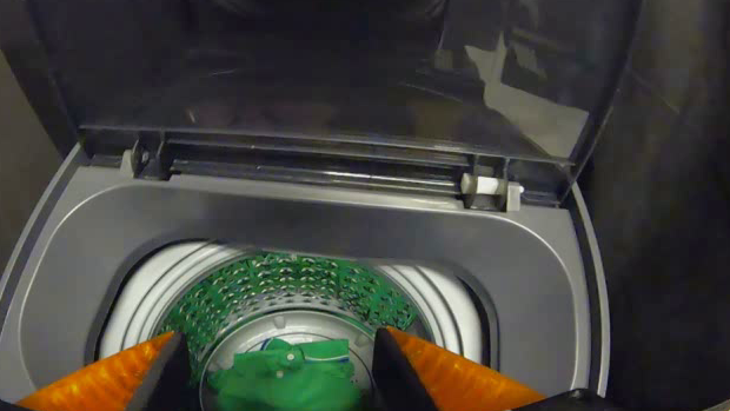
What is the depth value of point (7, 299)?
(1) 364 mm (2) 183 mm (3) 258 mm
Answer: (2) 183 mm
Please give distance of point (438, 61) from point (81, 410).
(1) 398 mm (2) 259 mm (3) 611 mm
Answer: (2) 259 mm
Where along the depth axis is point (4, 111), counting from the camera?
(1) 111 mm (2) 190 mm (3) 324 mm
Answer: (2) 190 mm
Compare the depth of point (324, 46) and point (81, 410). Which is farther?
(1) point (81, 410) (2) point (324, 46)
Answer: (2) point (324, 46)
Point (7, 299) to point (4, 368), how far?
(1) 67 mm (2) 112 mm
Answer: (1) 67 mm
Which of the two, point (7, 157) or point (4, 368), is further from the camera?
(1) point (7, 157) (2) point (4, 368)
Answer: (1) point (7, 157)
